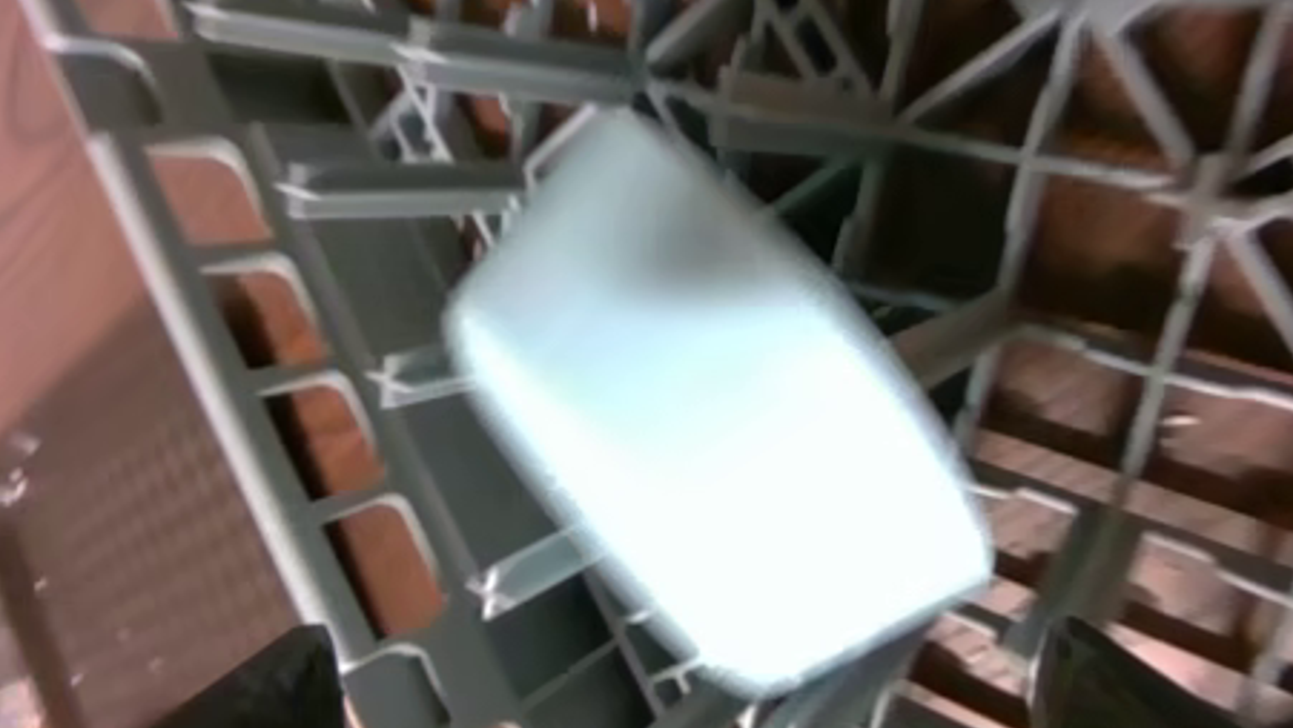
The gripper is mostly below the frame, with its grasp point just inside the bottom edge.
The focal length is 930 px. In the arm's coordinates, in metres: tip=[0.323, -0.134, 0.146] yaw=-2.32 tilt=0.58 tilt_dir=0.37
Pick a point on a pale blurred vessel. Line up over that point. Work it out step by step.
Pale blurred vessel: at (712, 434)
Where the gripper would land: (887, 529)
Gap right in the image ≈ -0.024 m
Gap up in the image ≈ 0.014 m
Image right, in the arm's axes = (cos(yaw), sin(yaw)) = (cos(-2.32), sin(-2.32)) = (-0.681, -0.732)
Image up, in the arm's axes = (-sin(yaw), cos(yaw)) = (0.732, -0.681)
Move = gap right * image right + gap up * image up = -0.024 * (-0.681, -0.732) + 0.014 * (0.732, -0.681) = (0.027, 0.008) m
Goal = tip + move = (0.323, -0.134) + (0.027, 0.008) = (0.350, -0.126) m
Distance to move = sqrt(0.027^2 + 0.008^2) = 0.028 m
Lined up to begin with (within 0.02 m)? 0.028 >= 0.02, so no
